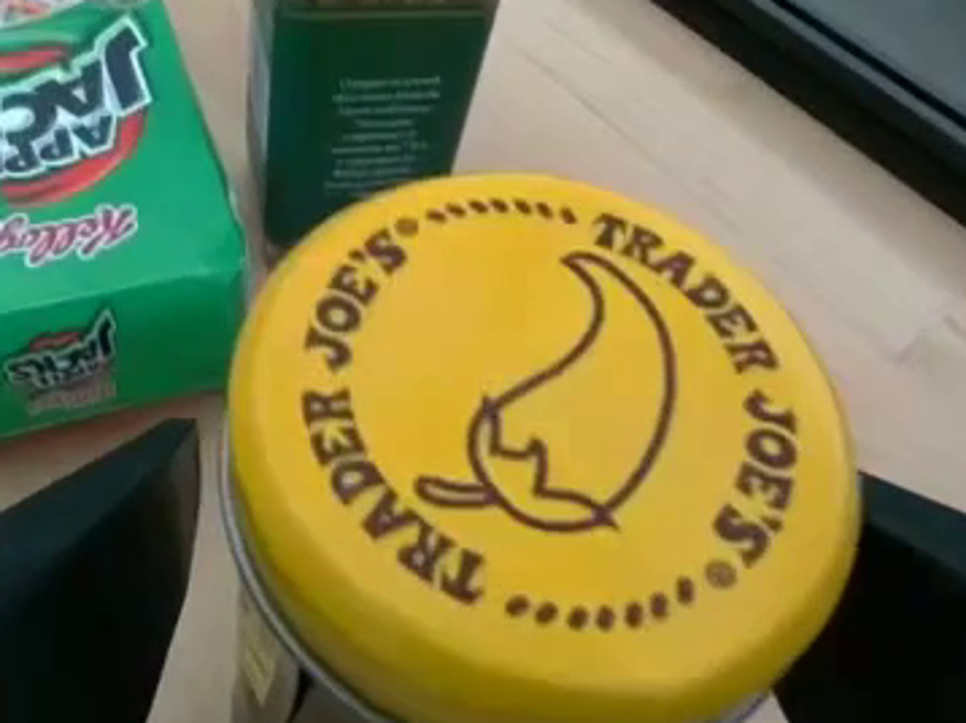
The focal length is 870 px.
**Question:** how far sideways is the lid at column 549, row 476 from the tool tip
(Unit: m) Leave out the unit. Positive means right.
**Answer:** 0.003

